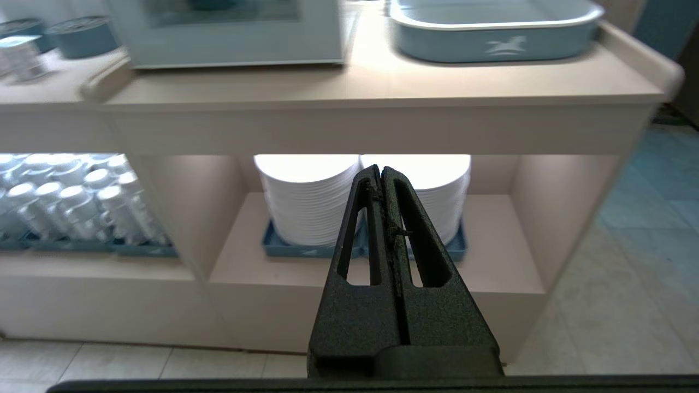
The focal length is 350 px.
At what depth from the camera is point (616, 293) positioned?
125.8 cm

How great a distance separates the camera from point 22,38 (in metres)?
0.626

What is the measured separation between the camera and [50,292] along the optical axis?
3.236 feet

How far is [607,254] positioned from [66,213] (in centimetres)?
179.1

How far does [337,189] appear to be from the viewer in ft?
2.661

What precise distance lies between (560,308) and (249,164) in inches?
45.23

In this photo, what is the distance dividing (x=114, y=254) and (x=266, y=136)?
697mm

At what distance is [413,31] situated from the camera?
0.585 metres

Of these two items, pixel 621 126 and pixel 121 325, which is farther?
pixel 121 325

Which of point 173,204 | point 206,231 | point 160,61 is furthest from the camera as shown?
point 206,231

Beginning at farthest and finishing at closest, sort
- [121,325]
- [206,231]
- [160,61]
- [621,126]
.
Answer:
[121,325]
[206,231]
[160,61]
[621,126]

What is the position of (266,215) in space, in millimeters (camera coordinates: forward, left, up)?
(1049, 250, -55)

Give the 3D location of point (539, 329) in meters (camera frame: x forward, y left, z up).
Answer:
(1.180, -0.626, -0.441)

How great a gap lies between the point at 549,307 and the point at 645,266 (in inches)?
17.87

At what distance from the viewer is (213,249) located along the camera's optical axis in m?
0.915

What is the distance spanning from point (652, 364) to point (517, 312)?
1.978 feet

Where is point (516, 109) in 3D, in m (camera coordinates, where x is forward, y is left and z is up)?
(0.504, -0.234, 0.124)

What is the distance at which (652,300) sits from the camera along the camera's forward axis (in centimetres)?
124.0

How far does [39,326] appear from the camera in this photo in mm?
1137

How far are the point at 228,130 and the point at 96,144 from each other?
0.254 m

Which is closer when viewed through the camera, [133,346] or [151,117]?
[151,117]

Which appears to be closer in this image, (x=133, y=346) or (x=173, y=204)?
(x=173, y=204)

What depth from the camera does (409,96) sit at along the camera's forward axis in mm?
505
